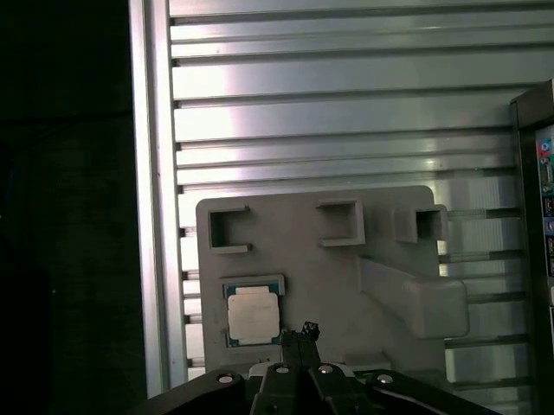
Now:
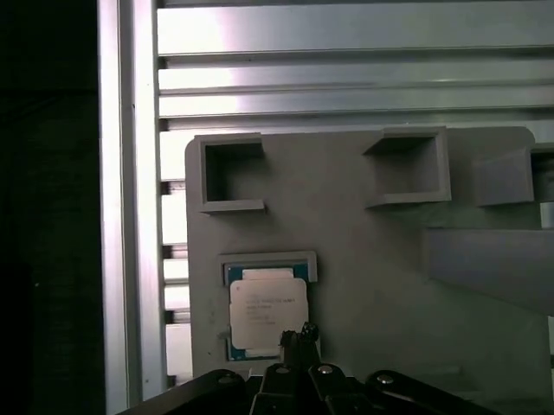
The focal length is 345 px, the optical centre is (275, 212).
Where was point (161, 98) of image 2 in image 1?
[178, 171]
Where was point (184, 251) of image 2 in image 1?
[196, 274]
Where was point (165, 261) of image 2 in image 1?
[184, 282]
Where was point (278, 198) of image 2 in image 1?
[259, 239]
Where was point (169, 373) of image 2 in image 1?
[188, 357]
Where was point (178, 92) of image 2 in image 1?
[190, 166]
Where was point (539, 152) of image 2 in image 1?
[423, 211]
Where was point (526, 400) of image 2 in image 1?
[428, 370]
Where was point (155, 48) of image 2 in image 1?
[173, 137]
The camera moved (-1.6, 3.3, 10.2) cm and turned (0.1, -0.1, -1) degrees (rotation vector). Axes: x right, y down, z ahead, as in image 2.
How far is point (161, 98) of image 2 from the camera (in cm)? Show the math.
In image 1: (178, 171)
Lens distortion: small
Without the rotation = (178, 171) rotated by (-0.1, 0.1, 1) degrees = (179, 170)
Shift in y = 170 - 98 = 72 px
Pixels from centre = 170 - 212 = -42 px
Depth = (focal length * move down - pixels from centre * move ahead) / shift = (345 * 3.3 - (-42) * 10.2) / 72 = (1138.5 - (-428.4)) / 72 = 1566.9 / 72 = 21.8 cm
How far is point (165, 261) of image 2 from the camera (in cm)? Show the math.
In image 1: (184, 282)
Lens distortion: small
Without the rotation = (184, 282) rotated by (-0.1, 0.1, 1) degrees = (183, 281)
Shift in y = 281 - 261 = 20 px
Pixels from centre = 281 - 212 = 69 px
Depth = (focal length * move down - pixels from centre * move ahead) / shift = (345 * 3.3 - 69 * 10.2) / 20 = (1138.5 - 703.8) / 20 = 434.7 / 20 = 21.7 cm
